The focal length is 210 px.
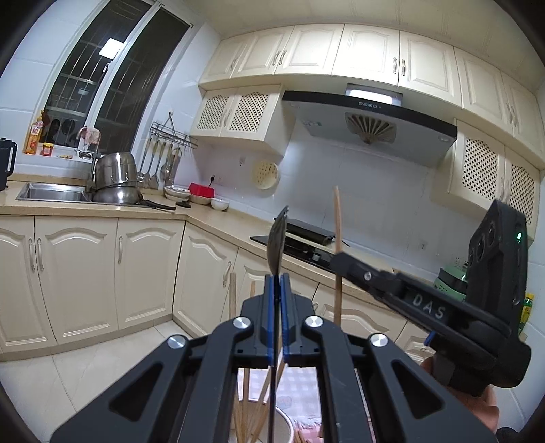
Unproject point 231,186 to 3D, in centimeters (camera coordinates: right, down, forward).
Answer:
(-35.6, -34.4, 170.6)

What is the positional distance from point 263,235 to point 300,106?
73.9cm

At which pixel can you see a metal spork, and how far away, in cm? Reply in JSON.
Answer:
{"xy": [276, 239], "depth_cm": 13.6}

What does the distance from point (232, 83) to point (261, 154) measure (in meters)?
0.620

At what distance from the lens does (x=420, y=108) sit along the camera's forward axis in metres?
0.809

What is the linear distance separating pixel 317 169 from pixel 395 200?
1.875 feet

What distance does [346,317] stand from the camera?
2.467ft

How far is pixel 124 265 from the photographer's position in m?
0.844

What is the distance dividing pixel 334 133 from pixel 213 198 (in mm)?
1046

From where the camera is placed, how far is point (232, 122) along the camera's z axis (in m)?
1.325

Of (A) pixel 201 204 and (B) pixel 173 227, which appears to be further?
(A) pixel 201 204

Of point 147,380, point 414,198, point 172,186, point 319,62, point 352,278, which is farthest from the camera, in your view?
point 172,186

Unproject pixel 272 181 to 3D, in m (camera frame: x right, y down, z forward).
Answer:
(-0.013, -0.338, 1.509)

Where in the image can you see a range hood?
(368,116)

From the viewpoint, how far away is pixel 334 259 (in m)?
0.168

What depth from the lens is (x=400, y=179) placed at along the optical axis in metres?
1.150

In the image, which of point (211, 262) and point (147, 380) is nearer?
point (147, 380)

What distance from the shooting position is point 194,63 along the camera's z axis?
4.056 ft

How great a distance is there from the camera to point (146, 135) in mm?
1215
